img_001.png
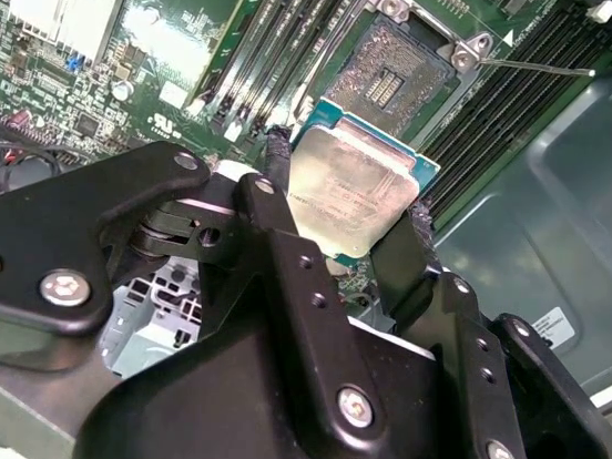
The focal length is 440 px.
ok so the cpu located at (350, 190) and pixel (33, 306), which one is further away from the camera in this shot It's the cpu located at (350, 190).
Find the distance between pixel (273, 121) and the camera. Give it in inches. 10 inches, roughly.
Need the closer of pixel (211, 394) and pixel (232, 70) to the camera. That would be pixel (211, 394).
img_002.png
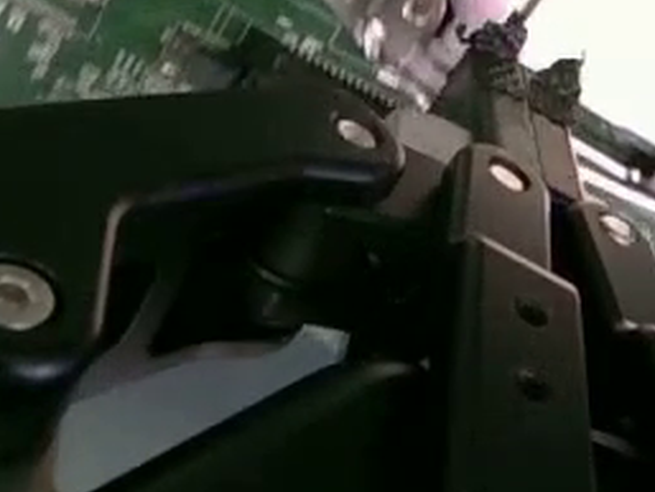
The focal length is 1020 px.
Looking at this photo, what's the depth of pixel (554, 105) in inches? Looks like 6 inches.
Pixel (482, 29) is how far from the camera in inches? About 6 inches.
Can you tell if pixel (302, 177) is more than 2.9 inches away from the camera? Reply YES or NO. YES
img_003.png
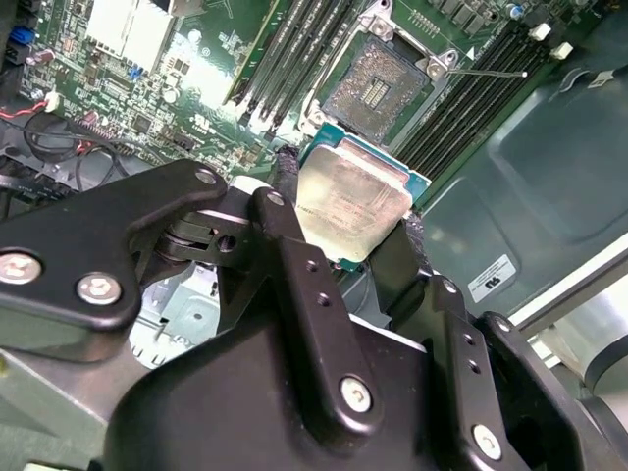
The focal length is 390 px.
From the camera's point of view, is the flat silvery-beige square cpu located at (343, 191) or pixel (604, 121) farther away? Pixel (604, 121), it's more distant.
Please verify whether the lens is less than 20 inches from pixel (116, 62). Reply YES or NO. YES
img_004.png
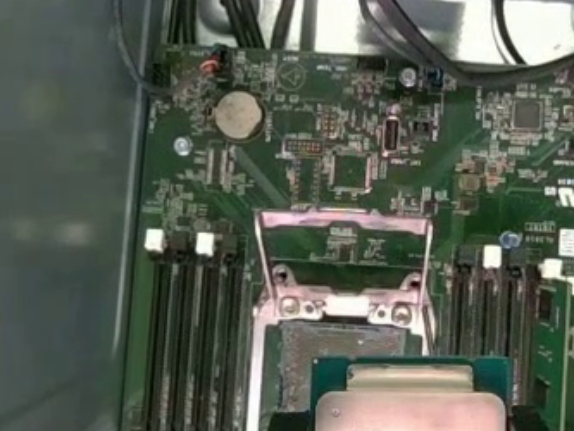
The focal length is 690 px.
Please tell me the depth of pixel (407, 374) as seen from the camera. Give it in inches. 6 inches from the camera.
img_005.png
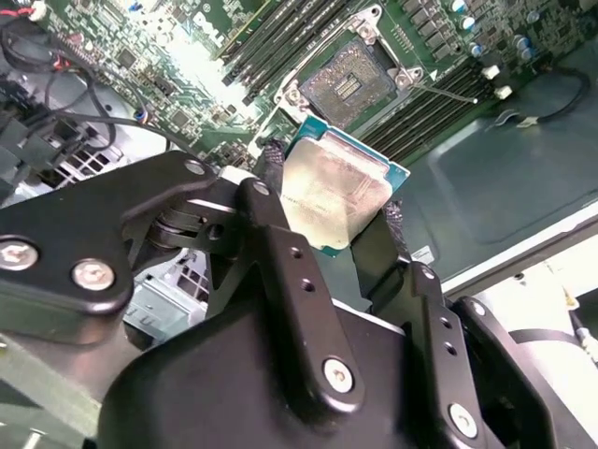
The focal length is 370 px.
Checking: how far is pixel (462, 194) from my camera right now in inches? I'd say 10 inches.
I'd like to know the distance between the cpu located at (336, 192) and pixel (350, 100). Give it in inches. 7 inches
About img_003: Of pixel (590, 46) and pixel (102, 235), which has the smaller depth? Pixel (102, 235), it seems.
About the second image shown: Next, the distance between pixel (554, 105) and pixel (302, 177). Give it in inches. About 2 inches, straight-line.
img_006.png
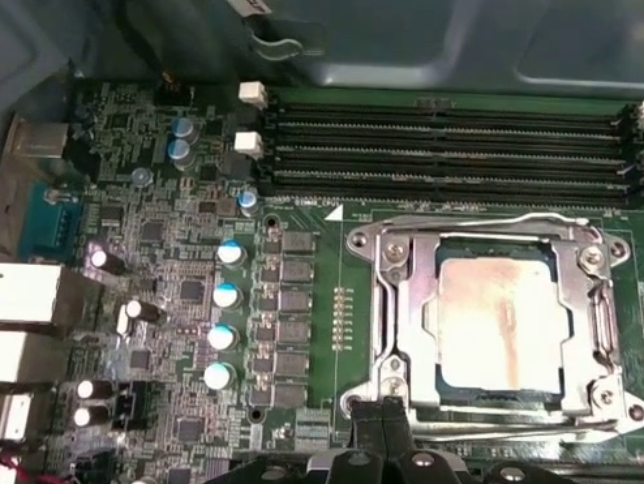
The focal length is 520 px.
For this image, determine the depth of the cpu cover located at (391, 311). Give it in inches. Roughly 7 inches from the viewpoint.
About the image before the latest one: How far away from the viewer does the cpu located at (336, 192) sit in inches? I'd estimate 6 inches.
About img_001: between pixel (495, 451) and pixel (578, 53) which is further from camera The farther one is pixel (578, 53).
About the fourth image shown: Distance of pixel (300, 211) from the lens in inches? Roughly 11 inches from the viewpoint.
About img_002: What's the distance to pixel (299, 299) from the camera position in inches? Pixel (299, 299) sits about 4 inches away.
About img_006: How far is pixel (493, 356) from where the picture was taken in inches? 7 inches.
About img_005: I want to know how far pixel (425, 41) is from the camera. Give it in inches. Depth: 11 inches.
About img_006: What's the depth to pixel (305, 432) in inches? Roughly 7 inches.
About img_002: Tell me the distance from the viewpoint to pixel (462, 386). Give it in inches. Somewhere near 3 inches.
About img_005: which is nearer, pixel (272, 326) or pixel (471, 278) I'd say pixel (272, 326).
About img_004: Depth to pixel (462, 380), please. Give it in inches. Looks like 6 inches.
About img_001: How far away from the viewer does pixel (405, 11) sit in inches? Somewhere near 8 inches.
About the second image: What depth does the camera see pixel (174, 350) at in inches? Somewhere near 4 inches.
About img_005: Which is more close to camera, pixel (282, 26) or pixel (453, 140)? Looks like pixel (282, 26).
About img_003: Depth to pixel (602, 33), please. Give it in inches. It's about 9 inches away.
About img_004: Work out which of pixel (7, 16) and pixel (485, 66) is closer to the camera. Pixel (7, 16) is closer to the camera.
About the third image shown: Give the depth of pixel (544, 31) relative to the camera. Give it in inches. Pixel (544, 31) sits about 9 inches away.
